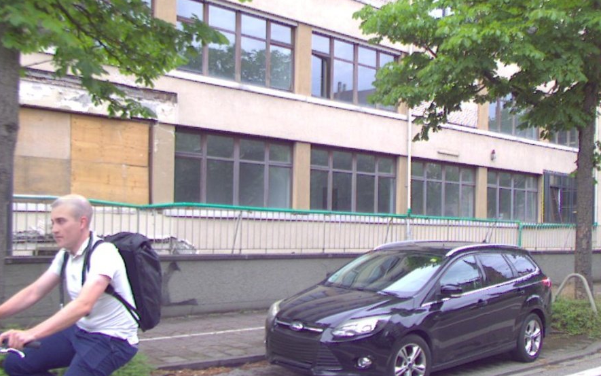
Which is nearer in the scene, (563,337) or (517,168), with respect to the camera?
(563,337)

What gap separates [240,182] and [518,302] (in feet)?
65.4

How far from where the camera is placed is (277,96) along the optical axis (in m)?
24.0

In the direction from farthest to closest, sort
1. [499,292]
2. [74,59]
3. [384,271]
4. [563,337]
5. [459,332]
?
[563,337] → [384,271] → [499,292] → [459,332] → [74,59]

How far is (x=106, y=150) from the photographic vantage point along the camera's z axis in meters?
19.8

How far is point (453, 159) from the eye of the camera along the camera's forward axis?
101 feet

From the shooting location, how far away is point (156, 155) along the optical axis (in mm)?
20798

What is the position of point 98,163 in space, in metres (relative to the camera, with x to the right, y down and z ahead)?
(-5.94, -0.69, 19.64)

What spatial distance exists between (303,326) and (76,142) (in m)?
14.3

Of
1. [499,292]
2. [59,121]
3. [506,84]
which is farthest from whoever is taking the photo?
[59,121]

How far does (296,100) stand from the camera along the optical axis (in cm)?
2464

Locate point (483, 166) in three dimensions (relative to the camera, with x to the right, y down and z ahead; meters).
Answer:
(8.67, -0.98, 32.55)

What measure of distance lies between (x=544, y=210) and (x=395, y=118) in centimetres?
1266

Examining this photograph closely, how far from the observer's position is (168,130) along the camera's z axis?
2110cm

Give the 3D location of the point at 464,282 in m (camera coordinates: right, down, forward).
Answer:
(2.04, 1.13, 8.40)

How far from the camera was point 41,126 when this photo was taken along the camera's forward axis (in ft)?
60.9

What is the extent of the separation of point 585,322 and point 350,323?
5.51 m

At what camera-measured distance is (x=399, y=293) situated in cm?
721

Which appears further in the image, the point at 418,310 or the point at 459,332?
the point at 459,332

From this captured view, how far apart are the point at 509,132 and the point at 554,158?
13.9 ft

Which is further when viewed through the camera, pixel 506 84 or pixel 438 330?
pixel 506 84

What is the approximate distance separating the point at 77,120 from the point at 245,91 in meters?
6.09

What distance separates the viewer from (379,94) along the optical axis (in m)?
12.4
